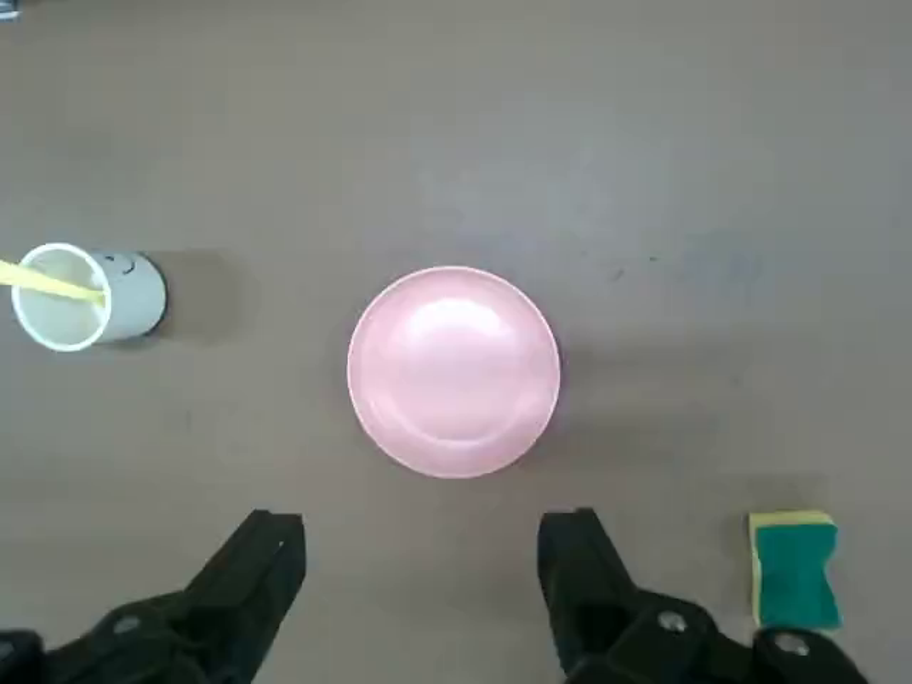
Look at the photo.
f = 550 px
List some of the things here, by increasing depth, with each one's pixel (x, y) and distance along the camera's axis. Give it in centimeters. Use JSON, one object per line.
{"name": "yellow stick", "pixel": [10, 274], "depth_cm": 44.4}
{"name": "green yellow sponge", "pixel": [791, 550], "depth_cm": 49.3}
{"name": "white cup", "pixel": [133, 287], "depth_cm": 51.6}
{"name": "pink plate", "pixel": [453, 371], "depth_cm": 53.1}

